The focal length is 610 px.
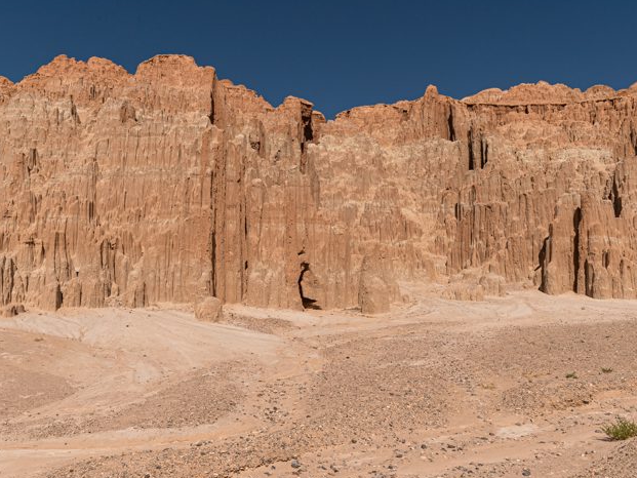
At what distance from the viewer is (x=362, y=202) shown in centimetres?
5975

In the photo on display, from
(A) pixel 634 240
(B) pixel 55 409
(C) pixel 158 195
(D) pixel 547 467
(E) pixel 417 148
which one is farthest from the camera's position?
(E) pixel 417 148

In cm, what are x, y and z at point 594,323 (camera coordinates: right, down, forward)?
(1349, 418, 3215)

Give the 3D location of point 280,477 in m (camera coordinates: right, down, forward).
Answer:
(-0.71, 4.22, 10.87)

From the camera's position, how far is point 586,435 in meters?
13.0

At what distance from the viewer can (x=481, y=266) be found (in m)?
57.4

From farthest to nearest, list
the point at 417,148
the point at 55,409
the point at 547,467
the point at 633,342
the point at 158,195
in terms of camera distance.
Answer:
the point at 417,148, the point at 158,195, the point at 633,342, the point at 55,409, the point at 547,467

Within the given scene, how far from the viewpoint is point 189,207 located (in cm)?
3977

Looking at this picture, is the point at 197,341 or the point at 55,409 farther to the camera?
the point at 197,341

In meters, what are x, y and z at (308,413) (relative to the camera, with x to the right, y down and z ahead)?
(-0.32, 4.48, 15.80)

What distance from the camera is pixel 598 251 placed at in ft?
162

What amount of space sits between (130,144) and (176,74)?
1709cm

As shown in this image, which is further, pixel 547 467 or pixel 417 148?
pixel 417 148

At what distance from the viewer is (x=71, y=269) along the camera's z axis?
34746mm

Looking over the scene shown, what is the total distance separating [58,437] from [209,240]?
1016 inches

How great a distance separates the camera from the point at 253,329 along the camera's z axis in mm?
33144

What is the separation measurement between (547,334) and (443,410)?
46.0 feet

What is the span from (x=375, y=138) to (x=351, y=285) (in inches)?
1189

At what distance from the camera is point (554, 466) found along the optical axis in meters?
10.9

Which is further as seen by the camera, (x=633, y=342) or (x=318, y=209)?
(x=318, y=209)

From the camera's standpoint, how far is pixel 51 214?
36.4m

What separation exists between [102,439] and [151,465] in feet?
10.9

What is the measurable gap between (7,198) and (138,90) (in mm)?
17591
